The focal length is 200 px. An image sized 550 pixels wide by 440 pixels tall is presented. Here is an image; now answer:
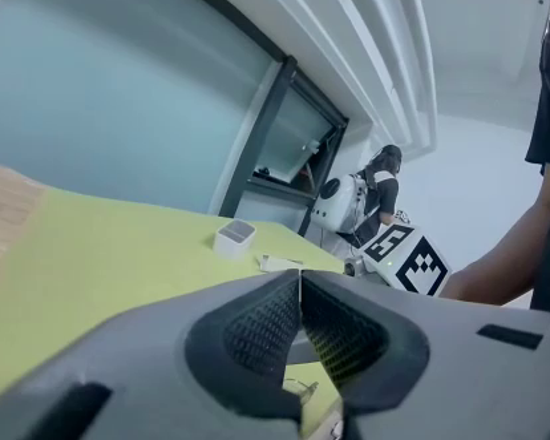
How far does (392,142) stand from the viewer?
2.12 metres

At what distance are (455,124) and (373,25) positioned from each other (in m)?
1.96

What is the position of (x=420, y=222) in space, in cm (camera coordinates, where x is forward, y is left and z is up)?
(202.6, -168.2, -10.4)

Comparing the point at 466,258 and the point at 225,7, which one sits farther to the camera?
the point at 466,258

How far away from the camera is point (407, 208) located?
2137 mm

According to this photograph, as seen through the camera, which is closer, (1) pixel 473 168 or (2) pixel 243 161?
(2) pixel 243 161

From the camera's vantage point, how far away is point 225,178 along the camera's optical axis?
4.115 feet

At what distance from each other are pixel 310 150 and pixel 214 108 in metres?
1.09

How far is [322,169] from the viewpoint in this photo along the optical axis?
183.7 centimetres

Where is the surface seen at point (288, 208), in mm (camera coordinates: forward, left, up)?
(1803, -123, 105)

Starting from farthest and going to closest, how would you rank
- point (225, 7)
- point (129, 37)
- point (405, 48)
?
1. point (405, 48)
2. point (225, 7)
3. point (129, 37)

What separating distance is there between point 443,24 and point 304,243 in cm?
281.3

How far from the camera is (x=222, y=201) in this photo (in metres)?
1.28

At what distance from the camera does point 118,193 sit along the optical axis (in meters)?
0.93

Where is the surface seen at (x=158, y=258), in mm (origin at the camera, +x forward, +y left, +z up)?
(475, 283, -103)

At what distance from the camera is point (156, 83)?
0.77 meters

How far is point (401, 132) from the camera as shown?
73.21 inches

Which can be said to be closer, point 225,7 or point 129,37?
point 129,37

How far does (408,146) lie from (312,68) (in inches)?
70.61

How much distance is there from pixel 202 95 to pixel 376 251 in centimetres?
114.7

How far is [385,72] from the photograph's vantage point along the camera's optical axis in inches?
42.63

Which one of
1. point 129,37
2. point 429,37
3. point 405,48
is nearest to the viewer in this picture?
point 129,37

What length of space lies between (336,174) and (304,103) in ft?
2.37
